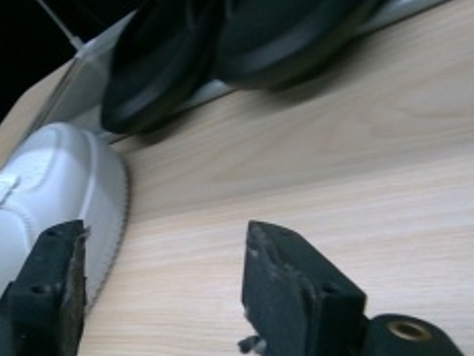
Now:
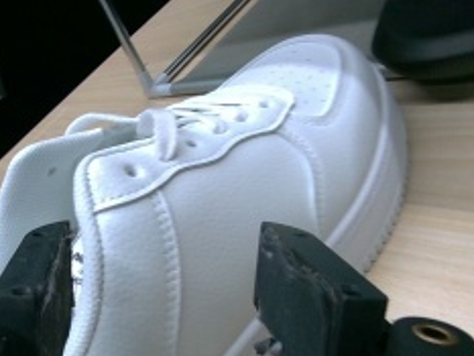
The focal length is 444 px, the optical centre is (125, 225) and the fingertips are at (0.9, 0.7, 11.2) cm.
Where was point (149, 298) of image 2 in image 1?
out of view
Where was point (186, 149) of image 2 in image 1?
out of view
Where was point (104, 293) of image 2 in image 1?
out of view
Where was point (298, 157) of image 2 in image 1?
[16, 220]
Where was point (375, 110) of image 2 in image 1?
[82, 169]
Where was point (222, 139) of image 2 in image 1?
out of view
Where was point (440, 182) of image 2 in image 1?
[147, 202]
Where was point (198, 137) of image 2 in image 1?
out of view
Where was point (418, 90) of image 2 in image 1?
[138, 141]
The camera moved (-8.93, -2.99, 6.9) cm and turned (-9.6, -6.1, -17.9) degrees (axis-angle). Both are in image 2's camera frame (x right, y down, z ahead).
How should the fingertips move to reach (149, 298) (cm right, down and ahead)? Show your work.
Same point in image 1: out of view, so can't triangulate
Depth ~ 12.6 cm
Right of the camera = (x - centre x) * depth / focal length = (149 - 125) * 12.6 / 444 = 0.7 cm
Down from the camera = (y - centre y) * depth / focal length = (298 - 225) * 12.6 / 444 = 2.1 cm
Offset = (right, down, depth) - fingertips = (0.7, 2.1, 12.6) - (0.9, 0.7, 11.2) = (-0.2, 1.4, 1.4) cm
Between the fingers? maybe
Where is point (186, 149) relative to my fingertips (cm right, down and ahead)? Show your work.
Same point in image 1: out of view, so can't triangulate
Depth ~ 15.0 cm
Right of the camera = (x - centre x) * depth / focal length = (186 - 125) * 15.0 / 444 = 2.1 cm
Down from the camera = (y - centre y) * depth / focal length = (149 - 225) * 15.0 / 444 = -2.6 cm
Offset = (right, down, depth) - fingertips = (2.1, -2.6, 15.0) - (0.9, 0.7, 11.2) = (1.2, -3.3, 3.8) cm
Between the fingers? no
